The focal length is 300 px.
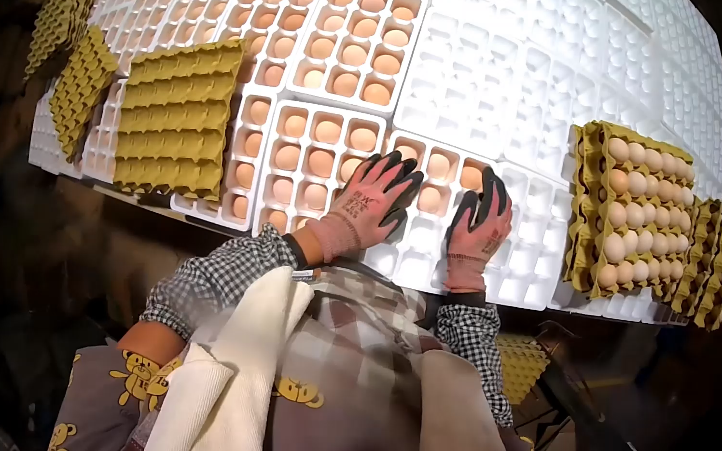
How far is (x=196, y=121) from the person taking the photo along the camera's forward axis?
417 mm

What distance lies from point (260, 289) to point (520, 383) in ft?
4.272

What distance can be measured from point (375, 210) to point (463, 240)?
0.123 m

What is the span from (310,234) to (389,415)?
9.94 inches

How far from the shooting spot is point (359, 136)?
1.533 ft

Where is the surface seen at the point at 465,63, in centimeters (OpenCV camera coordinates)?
(18.8, -30.2, 46.3)

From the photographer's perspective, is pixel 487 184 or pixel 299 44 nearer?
pixel 487 184

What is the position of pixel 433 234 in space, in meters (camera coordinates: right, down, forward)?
(0.125, 0.015, 0.501)

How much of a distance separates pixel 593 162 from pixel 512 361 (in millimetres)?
954

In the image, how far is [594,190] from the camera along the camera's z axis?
373 millimetres

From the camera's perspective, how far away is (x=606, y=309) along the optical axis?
1.536ft

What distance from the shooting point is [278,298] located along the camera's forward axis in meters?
0.202

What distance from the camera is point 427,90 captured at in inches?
18.77

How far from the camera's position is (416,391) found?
0.604ft

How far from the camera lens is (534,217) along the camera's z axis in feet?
1.608

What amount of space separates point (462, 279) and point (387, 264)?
16.6 cm

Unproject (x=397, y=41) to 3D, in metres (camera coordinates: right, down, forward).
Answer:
(0.057, -0.316, 0.432)

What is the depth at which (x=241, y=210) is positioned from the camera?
19.97 inches

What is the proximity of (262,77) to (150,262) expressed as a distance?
136.1 centimetres
